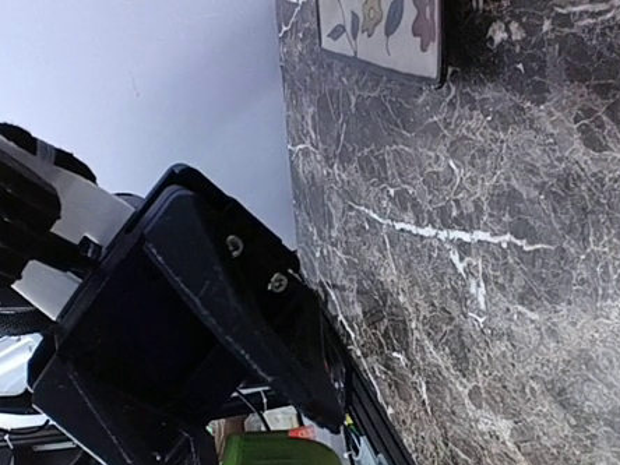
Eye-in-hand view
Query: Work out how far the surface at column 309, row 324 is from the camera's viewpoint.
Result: 0.149 m
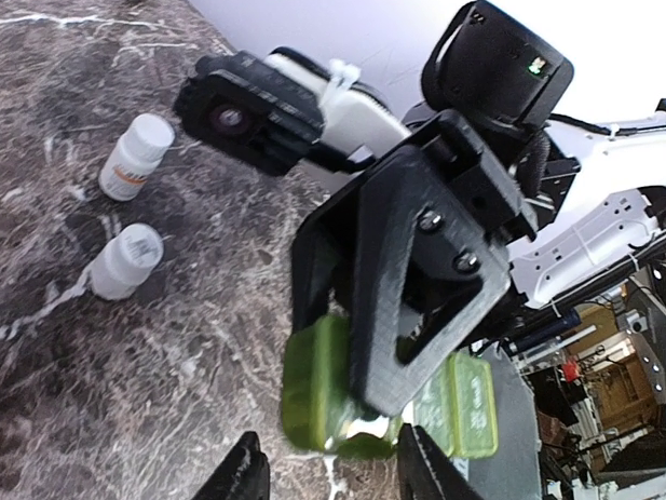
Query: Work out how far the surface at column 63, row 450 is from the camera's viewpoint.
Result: 0.128 m
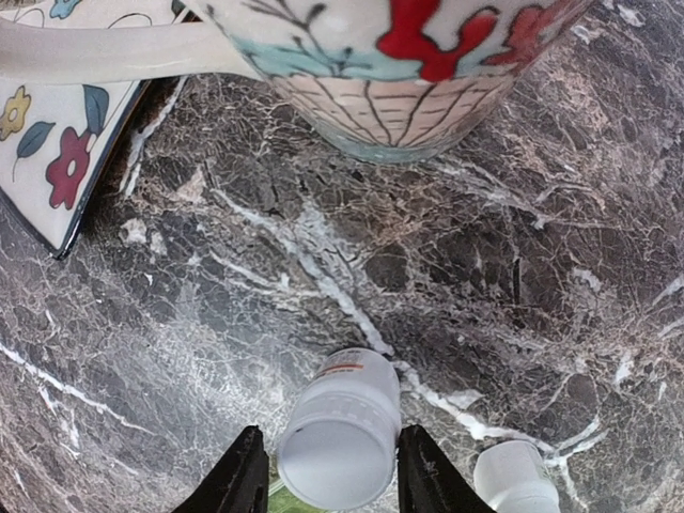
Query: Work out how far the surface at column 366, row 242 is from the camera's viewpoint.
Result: 0.133 m
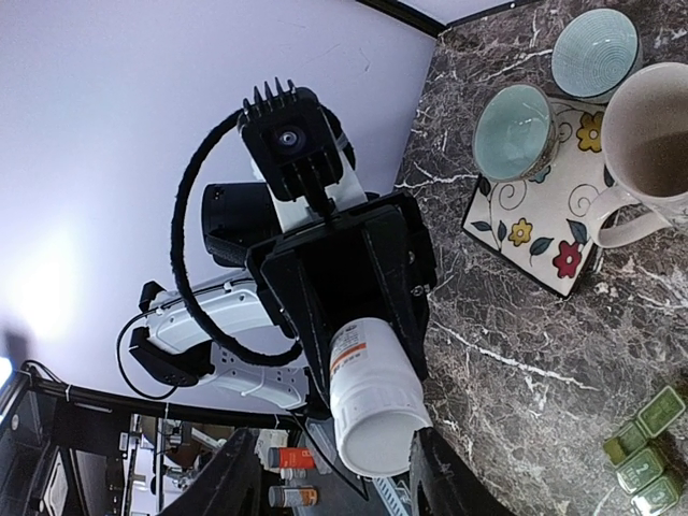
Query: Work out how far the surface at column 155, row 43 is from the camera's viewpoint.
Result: 0.559 m
